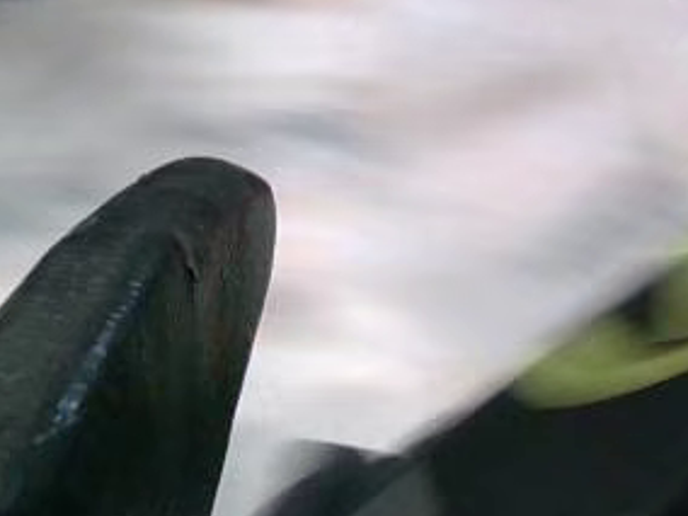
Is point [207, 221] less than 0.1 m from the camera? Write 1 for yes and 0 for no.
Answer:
1
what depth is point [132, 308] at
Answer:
0.071 m
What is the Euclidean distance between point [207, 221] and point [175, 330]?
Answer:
0.011 m
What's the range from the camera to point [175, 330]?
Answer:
0.077 m
